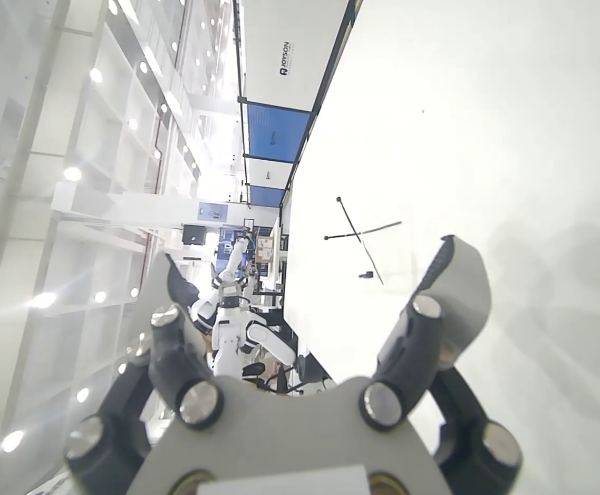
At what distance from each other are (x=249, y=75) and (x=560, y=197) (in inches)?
131.85

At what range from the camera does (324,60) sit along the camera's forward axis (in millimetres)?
2529

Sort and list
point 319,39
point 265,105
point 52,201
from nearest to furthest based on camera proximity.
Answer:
point 319,39 < point 265,105 < point 52,201

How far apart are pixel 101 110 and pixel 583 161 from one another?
26.675ft

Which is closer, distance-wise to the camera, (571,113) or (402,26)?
(571,113)

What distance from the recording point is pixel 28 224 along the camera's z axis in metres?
4.70

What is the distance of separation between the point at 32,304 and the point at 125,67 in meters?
5.86

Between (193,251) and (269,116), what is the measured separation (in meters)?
4.99

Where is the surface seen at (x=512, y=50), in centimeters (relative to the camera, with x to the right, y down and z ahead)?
(12.2, -11.3, 13.2)

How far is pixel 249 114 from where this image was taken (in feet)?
10.91

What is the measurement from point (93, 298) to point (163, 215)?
8.694 ft

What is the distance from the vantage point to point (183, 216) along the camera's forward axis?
18.679 feet

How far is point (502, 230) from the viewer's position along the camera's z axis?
0.432 ft

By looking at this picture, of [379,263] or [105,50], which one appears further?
[105,50]

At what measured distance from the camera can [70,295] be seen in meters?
5.19

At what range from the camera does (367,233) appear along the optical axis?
29.4 centimetres

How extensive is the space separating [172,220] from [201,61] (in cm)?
487.1

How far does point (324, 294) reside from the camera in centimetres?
44.9

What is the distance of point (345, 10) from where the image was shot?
2.06 metres

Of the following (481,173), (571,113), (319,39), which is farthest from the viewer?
(319,39)

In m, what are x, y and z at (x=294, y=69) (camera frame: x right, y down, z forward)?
(-0.041, -2.044, 2.635)

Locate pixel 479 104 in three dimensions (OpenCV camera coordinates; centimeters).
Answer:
(11.7, -9.3, 15.1)

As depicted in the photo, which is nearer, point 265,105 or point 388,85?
point 388,85
